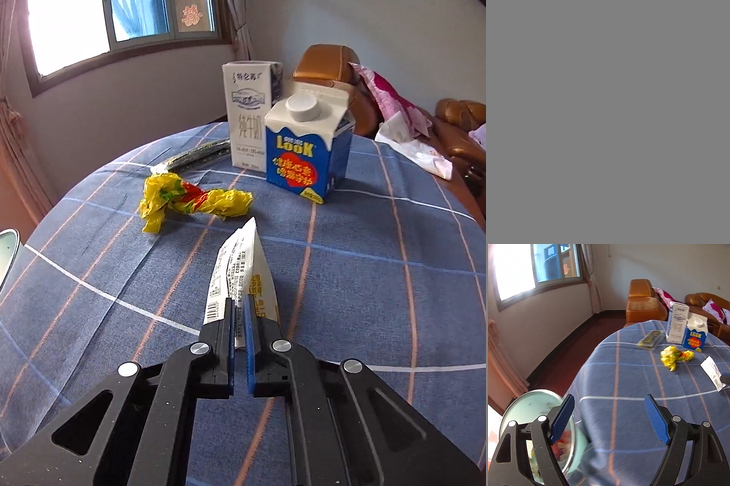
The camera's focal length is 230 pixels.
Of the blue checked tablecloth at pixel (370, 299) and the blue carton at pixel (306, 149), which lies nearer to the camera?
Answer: Looking at the blue checked tablecloth at pixel (370, 299) and the blue carton at pixel (306, 149), the camera sits closer to the blue checked tablecloth.
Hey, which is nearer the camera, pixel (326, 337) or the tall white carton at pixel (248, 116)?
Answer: Depth-wise, of pixel (326, 337) and the tall white carton at pixel (248, 116), the nearer is pixel (326, 337).
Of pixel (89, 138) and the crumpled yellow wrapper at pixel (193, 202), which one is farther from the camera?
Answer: In terms of distance to the camera, between the crumpled yellow wrapper at pixel (193, 202) and pixel (89, 138) the larger belongs to pixel (89, 138).
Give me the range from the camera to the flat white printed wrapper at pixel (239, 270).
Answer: The range from the camera to the flat white printed wrapper at pixel (239, 270) is 5.3 in.
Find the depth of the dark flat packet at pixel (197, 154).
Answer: The distance from the camera to the dark flat packet at pixel (197, 154) is 10.9 in.
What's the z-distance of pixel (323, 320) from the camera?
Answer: Seen from the camera, pixel (323, 320) lies at a depth of 5.5 in.
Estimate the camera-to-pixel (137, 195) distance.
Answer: The range from the camera to pixel (137, 195) is 9.9 in.
